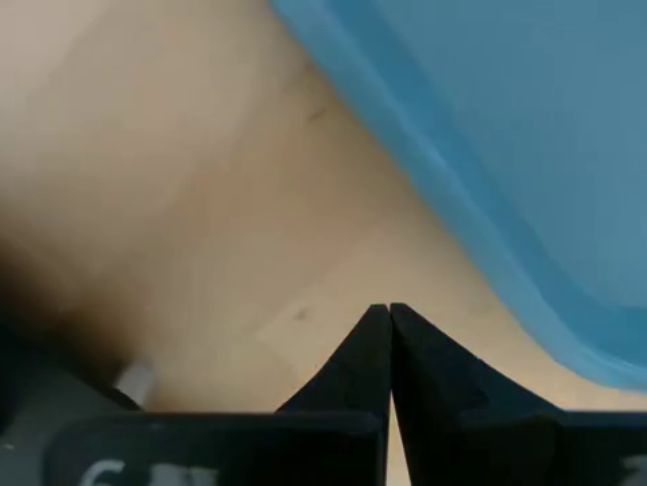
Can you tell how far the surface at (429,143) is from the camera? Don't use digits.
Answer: Fourteen centimetres.
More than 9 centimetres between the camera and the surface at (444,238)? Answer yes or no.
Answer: Yes.
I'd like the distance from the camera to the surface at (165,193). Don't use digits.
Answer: Fourteen centimetres.
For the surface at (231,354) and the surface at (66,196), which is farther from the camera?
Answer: The surface at (231,354).
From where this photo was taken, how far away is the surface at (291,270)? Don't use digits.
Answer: Fifteen centimetres.
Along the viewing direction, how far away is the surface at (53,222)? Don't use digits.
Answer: Fourteen centimetres.
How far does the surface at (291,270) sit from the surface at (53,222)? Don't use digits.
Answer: Eight centimetres.
